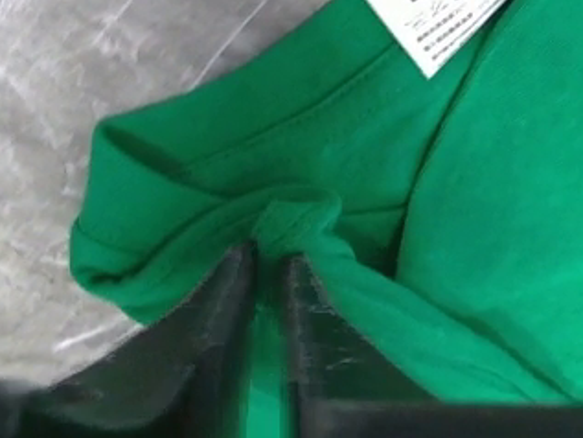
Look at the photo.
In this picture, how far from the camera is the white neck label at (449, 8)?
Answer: Approx. 151 millimetres.
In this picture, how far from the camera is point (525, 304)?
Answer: Approx. 216 millimetres.
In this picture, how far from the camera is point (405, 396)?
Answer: Approx. 77 millimetres.
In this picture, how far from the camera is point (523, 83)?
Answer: Approx. 173 millimetres.
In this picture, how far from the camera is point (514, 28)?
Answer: Approx. 162 millimetres.
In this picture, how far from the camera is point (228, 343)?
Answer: Approx. 97 millimetres.
